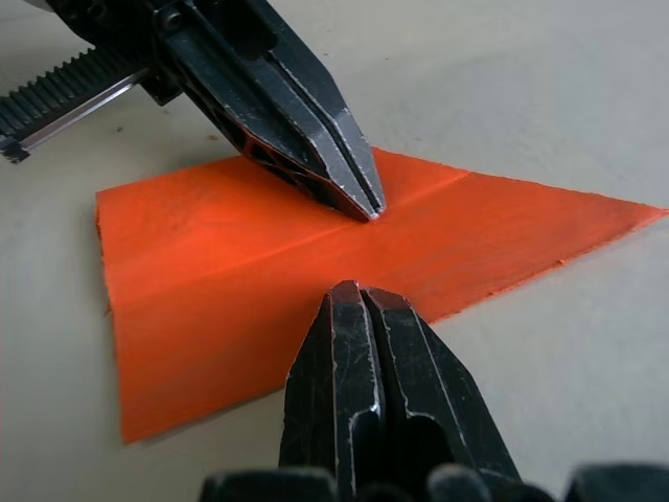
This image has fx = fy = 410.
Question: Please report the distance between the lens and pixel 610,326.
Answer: The estimated depth of pixel 610,326 from the camera is 97 mm.

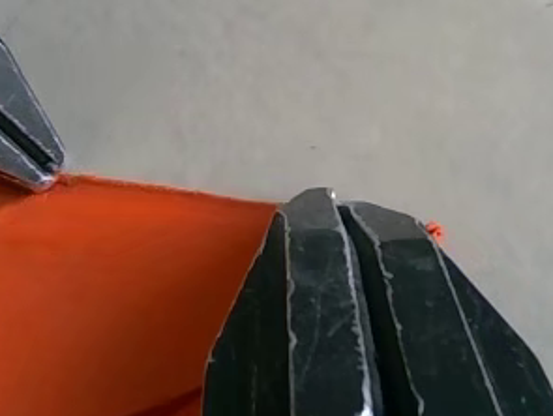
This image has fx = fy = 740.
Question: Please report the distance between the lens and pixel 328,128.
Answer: The estimated depth of pixel 328,128 from the camera is 119 mm.

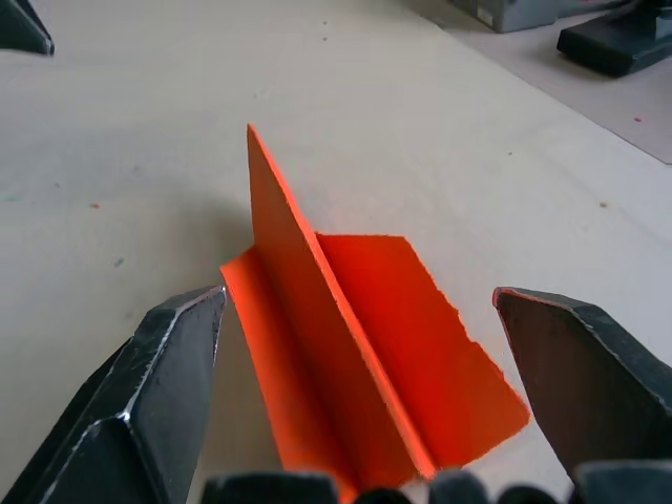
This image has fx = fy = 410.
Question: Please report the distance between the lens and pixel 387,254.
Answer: The estimated depth of pixel 387,254 from the camera is 135 mm.

